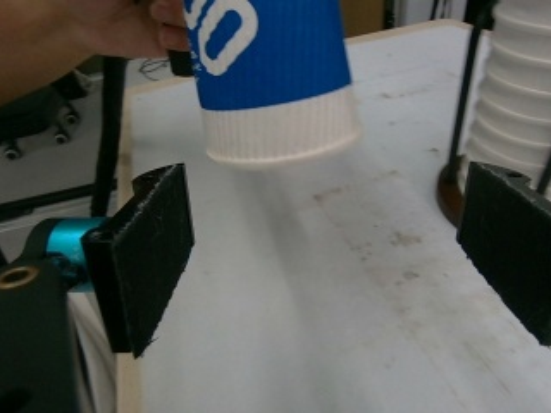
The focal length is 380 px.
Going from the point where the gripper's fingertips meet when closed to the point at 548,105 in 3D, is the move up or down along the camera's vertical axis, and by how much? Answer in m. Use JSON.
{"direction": "up", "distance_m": 0.057}

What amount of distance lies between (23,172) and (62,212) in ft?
1.411

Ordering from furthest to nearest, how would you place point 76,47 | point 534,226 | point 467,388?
point 76,47, point 467,388, point 534,226

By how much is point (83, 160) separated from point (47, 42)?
1491 mm

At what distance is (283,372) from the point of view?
0.190 metres

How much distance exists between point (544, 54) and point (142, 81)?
219.3 cm

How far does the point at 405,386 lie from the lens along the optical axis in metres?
0.176

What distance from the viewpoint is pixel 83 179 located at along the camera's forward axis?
1505 mm

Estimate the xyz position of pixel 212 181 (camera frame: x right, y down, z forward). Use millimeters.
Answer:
(-54, -22, 330)

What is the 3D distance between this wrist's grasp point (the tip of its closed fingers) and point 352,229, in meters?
0.154

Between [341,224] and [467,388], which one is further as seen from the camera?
[341,224]

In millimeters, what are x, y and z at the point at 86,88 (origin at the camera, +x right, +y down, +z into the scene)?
(-1118, -703, 2278)

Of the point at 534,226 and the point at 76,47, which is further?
the point at 76,47

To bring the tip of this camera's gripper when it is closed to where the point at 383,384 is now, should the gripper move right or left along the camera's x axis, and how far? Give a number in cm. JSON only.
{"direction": "right", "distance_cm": 3.7}

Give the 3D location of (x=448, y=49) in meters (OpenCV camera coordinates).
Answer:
(0.241, -0.220, 0.506)

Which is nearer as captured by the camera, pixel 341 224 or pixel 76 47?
pixel 341 224

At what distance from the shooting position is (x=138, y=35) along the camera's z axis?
259 millimetres

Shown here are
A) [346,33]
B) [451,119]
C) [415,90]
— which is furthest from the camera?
[346,33]

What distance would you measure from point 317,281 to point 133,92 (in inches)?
16.51

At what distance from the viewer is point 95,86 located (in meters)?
2.343

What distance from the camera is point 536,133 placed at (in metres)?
0.190

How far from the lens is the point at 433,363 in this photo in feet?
0.596

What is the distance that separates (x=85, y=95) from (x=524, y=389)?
2529 mm

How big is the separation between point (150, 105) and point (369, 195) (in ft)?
1.049

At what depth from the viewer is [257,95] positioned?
13.4 cm

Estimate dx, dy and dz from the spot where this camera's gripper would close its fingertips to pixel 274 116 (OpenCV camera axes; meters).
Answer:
(-0.015, -0.039, 0.024)

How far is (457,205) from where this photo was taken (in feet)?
0.819
